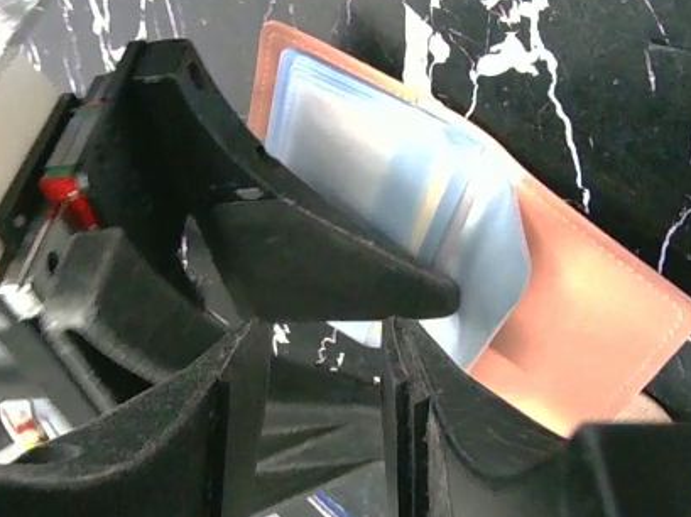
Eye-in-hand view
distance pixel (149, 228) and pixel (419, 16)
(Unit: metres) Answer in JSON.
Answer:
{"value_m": 0.100}
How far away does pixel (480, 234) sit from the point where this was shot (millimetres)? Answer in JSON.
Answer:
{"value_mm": 204}
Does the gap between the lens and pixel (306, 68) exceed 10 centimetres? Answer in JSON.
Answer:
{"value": true}
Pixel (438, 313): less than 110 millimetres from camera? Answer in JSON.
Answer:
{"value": false}
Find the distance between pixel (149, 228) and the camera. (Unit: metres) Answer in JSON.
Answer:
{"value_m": 0.176}
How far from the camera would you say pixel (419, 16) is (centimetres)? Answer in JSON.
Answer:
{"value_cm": 19.6}
